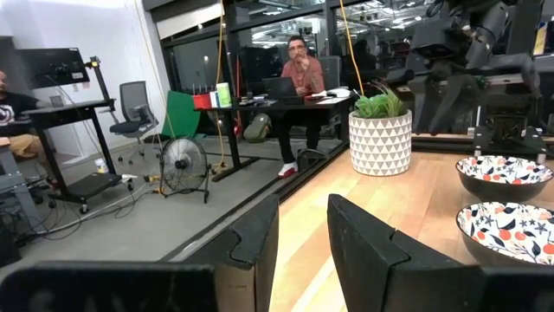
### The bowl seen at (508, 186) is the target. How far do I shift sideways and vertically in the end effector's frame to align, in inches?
right by 12.3; down by 4.5

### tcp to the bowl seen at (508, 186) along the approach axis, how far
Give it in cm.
26.0

